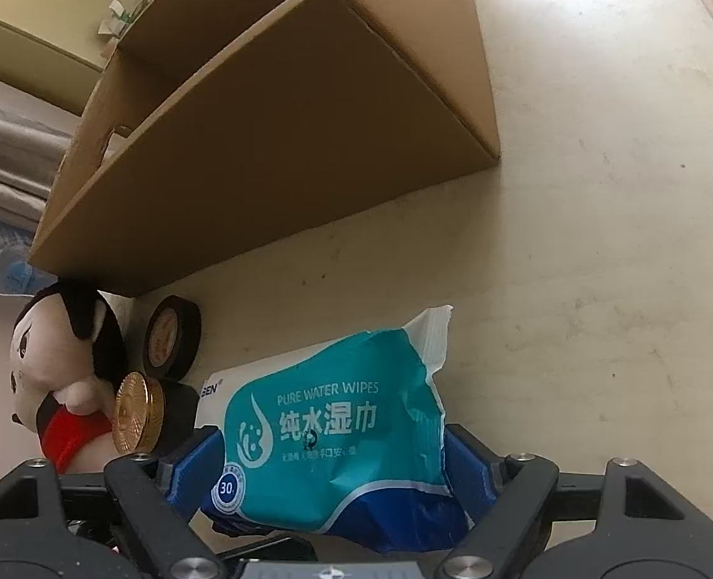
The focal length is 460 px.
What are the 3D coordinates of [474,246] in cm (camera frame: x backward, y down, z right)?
(-18.9, -1.8, 4.8)

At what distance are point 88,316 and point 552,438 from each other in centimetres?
33.2

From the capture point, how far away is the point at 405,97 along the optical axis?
16.0cm

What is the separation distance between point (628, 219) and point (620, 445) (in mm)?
77

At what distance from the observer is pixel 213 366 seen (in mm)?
288

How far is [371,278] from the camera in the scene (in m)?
0.223

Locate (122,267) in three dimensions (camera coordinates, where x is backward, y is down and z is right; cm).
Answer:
(-33.1, -1.9, -17.8)

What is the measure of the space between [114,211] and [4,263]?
1.091 metres

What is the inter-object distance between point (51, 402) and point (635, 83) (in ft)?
1.345

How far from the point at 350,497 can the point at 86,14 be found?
5.075 ft

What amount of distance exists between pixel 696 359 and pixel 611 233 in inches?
2.13

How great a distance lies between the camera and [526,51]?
0.667ft

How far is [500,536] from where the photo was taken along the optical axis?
6.4 centimetres

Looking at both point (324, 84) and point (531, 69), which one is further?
point (531, 69)

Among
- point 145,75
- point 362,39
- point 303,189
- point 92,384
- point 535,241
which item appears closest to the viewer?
point 362,39

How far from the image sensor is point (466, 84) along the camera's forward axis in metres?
0.179

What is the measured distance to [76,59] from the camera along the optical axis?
1.068 meters

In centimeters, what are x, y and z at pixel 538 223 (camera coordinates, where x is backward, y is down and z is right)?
(-17.2, -2.6, 7.0)

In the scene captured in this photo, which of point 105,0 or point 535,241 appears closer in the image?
point 535,241

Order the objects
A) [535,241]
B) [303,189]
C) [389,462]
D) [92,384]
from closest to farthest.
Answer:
[389,462] → [535,241] → [303,189] → [92,384]

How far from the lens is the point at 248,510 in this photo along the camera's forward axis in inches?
4.94

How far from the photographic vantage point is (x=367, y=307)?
219 millimetres
